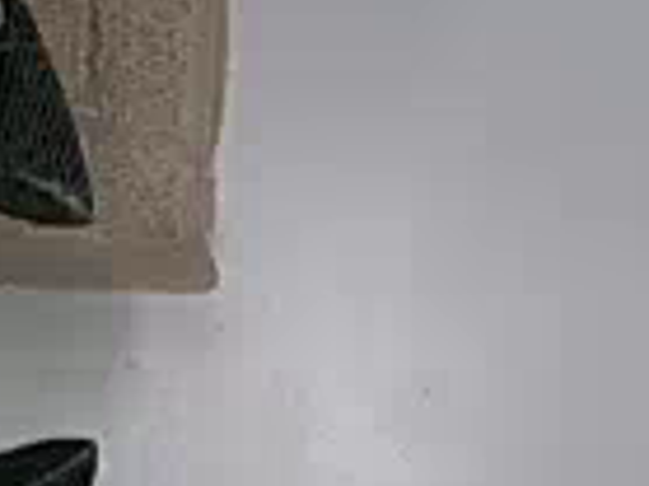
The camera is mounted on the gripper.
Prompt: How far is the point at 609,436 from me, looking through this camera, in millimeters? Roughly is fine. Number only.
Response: 368

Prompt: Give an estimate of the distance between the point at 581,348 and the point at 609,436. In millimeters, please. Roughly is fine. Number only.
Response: 41

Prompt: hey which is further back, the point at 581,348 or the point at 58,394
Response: point at 581,348

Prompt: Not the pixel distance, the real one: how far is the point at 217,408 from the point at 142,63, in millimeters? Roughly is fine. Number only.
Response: 92

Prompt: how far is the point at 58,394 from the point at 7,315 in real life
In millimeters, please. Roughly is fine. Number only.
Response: 23

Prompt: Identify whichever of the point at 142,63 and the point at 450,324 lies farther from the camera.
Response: point at 450,324

